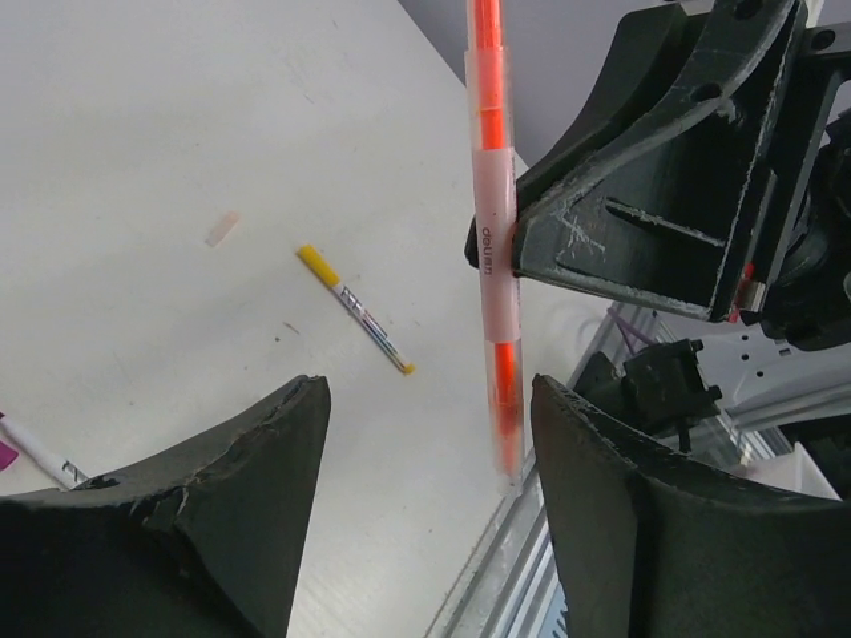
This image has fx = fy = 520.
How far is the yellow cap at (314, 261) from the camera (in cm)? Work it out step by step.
True span ≈ 4.2 cm
Endpoints: (302, 246), (334, 285)
Span in pixels = sqrt((334 - 302)^2 + (285 - 246)^2) = 50 px
Depth = focal length * true span / span in pixels = 520 * 4.2 / 50 = 43.7 cm
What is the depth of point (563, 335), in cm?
63.0
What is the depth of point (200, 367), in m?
0.353
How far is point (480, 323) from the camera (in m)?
0.546
